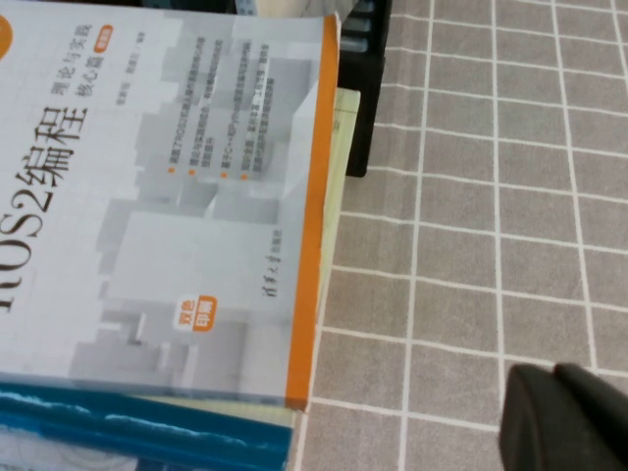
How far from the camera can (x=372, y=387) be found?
0.999 ft

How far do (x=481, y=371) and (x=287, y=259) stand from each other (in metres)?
0.140

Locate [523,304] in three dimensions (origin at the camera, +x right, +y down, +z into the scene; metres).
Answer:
(0.118, 0.031, 0.334)

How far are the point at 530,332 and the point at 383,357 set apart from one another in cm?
8.3

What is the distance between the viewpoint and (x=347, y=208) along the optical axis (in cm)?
36.4

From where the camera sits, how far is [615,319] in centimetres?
33.2

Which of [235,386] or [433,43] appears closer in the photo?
[235,386]

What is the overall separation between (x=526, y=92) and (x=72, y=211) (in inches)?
12.81

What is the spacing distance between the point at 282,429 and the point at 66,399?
7.7 centimetres

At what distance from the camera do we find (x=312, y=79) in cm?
27.8

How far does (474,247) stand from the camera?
1.159 feet

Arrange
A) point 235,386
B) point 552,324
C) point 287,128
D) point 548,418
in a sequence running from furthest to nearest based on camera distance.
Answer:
point 552,324 → point 287,128 → point 235,386 → point 548,418

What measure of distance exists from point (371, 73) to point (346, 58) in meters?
0.015

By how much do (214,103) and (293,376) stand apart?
0.132m

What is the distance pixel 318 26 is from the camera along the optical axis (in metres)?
0.293

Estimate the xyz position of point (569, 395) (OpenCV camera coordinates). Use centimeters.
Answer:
(4.3, 2.4, 9.9)

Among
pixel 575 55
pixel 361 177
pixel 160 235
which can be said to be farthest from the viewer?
pixel 575 55

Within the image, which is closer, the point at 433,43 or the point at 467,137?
the point at 467,137

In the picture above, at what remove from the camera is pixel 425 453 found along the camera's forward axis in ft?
0.944

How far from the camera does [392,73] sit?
432 millimetres

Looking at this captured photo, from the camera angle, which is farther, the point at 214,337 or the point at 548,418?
the point at 214,337

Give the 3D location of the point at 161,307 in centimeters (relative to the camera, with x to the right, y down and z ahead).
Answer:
(-5.5, 2.2, 22.0)

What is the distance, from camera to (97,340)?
21.3 cm
